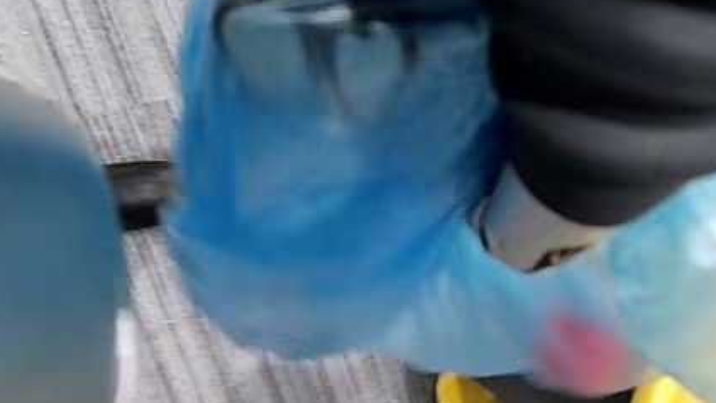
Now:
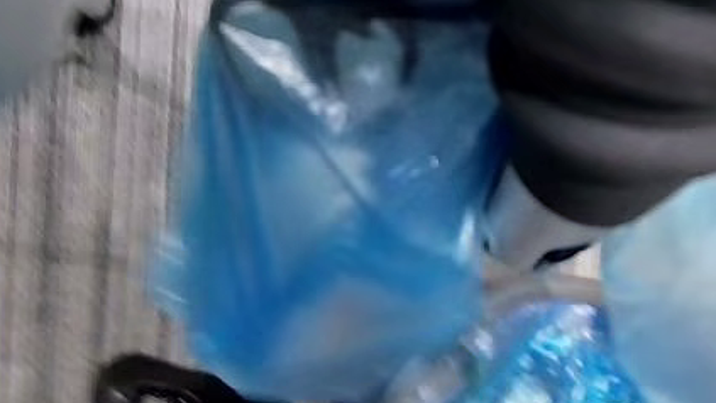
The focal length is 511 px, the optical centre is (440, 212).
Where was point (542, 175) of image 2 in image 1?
on the gripper
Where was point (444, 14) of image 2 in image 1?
on the gripper
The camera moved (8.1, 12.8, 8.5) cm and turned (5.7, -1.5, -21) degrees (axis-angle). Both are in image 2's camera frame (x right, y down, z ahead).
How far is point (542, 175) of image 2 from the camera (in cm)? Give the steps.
Same point in image 1: it moves with the camera, so can't triangulate
Estimated depth ≈ 7.3 cm
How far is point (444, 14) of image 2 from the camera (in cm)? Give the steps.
Same point in image 1: it moves with the camera, so can't triangulate
Estimated depth ≈ 8.4 cm
